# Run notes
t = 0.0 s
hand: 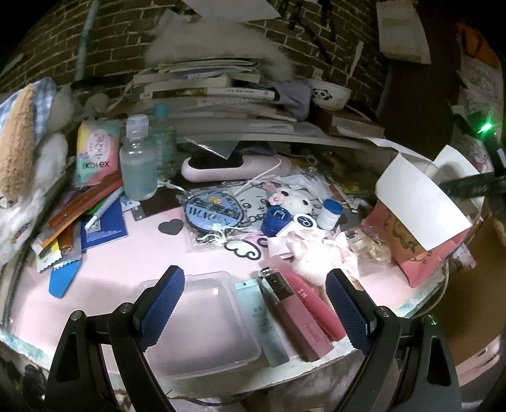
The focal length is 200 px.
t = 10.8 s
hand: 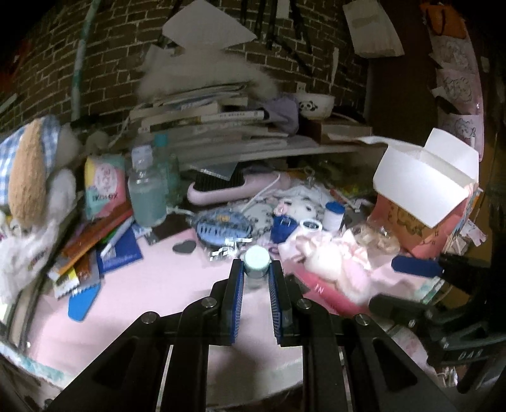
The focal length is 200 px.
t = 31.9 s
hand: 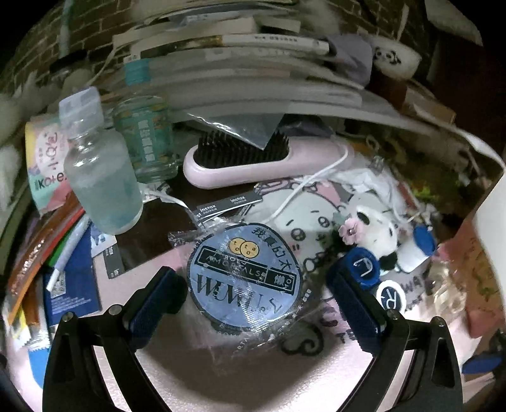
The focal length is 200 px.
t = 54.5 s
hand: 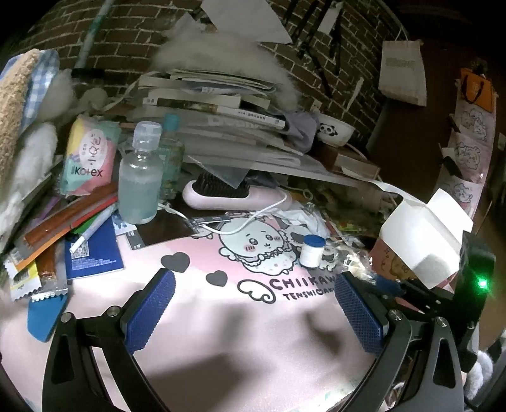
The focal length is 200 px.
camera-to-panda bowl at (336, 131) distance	0.372 meters
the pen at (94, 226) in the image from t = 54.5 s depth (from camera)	0.148 meters
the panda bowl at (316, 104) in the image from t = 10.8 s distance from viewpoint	0.372 meters
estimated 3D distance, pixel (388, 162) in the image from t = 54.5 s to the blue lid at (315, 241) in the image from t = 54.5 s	0.705 meters
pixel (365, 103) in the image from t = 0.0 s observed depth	0.647 meters
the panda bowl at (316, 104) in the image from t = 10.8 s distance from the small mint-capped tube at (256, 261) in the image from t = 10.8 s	0.404 meters
